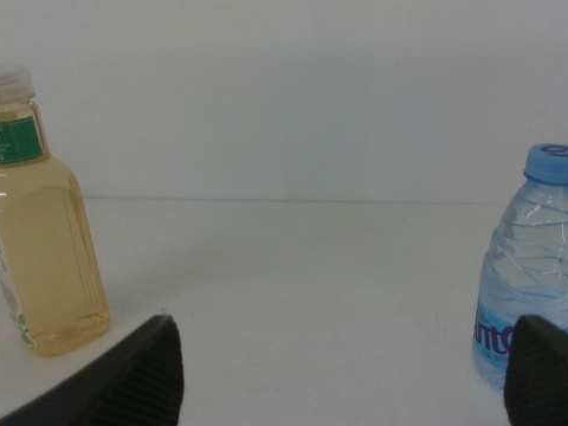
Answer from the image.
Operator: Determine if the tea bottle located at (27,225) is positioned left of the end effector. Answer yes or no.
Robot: Yes.
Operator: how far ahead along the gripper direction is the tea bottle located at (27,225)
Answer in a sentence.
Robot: Along where the gripper points, the separation between its tips and the tea bottle located at (27,225) is 0.225 m.
